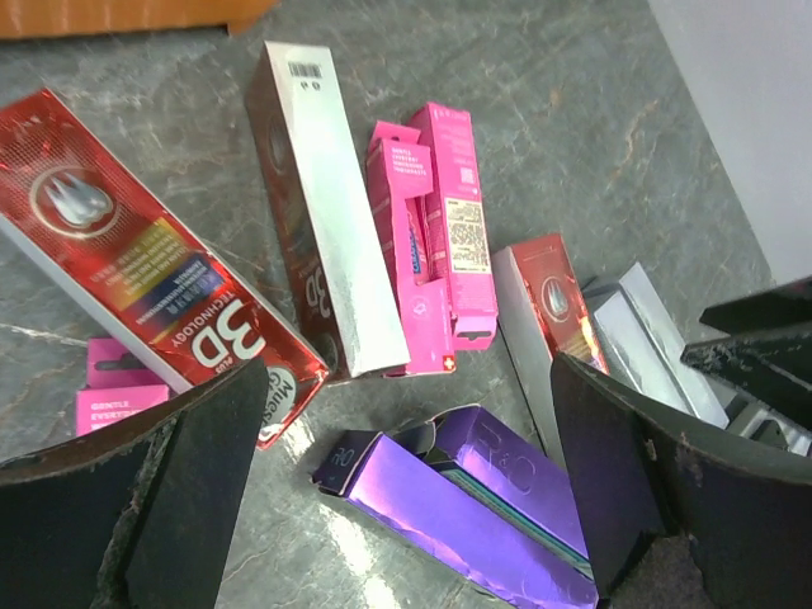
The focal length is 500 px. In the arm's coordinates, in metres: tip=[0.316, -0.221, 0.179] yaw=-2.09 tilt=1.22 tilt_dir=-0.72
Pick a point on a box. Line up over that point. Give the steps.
Box: pixel (308, 161)
Where the gripper would land: (289, 406)
Gap right in the image ≈ -0.005 m, ignoring height (the point only appears right of the landing spot because of the viewpoint)
Gap up in the image ≈ 0.130 m
Image right, in the arm's axes = (cos(yaw), sin(yaw)) = (cos(-2.09), sin(-2.09)) = (-0.496, -0.868)
Image up, in the arm's axes = (-sin(yaw), cos(yaw)) = (0.868, -0.496)
Move = gap right × image right + gap up × image up = -0.005 × (-0.496, -0.868) + 0.130 × (0.868, -0.496) = (0.115, -0.060) m
New position = tip + move = (0.316, -0.221) + (0.115, -0.060) = (0.431, -0.281) m
Distance to move = √(0.115² + (-0.060)²) = 0.130 m
Already lined up (within 0.02 m)? 0.130 ≥ 0.02, so no
